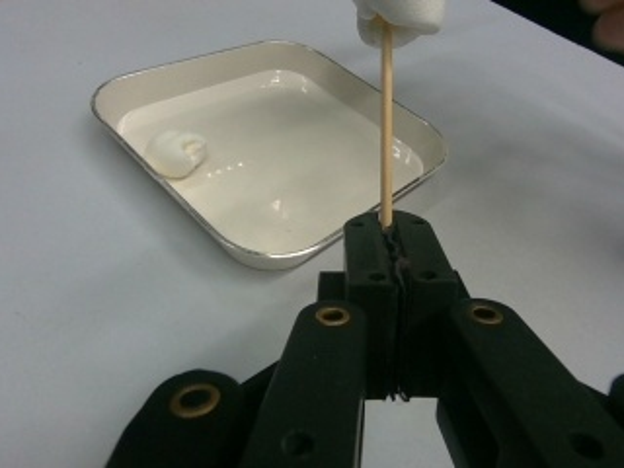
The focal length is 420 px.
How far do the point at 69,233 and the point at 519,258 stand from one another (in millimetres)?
215

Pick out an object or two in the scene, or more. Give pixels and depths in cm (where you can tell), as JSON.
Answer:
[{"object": "thin wooden skewer", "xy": [385, 125]}, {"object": "tray", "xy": [266, 256], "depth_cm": 17.1}]

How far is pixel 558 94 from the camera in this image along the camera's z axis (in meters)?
0.347

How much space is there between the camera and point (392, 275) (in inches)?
3.27

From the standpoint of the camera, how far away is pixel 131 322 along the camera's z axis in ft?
0.539

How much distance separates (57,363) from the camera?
0.496ft

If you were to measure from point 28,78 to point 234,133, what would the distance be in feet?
0.404

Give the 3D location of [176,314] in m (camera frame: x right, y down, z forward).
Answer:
(-0.052, 0.032, 0.169)

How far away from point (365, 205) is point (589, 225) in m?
0.140

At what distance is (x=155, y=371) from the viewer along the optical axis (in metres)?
0.153

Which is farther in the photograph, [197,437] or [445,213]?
[445,213]

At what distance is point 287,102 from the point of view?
275 mm

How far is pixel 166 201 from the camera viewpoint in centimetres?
20.7

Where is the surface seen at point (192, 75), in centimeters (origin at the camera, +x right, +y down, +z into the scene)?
(-7.2, -9.6, 26.1)

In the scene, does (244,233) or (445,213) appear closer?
(244,233)

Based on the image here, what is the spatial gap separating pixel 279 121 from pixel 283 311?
0.426 feet

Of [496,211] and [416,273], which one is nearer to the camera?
[416,273]

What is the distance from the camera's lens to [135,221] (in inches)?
7.73
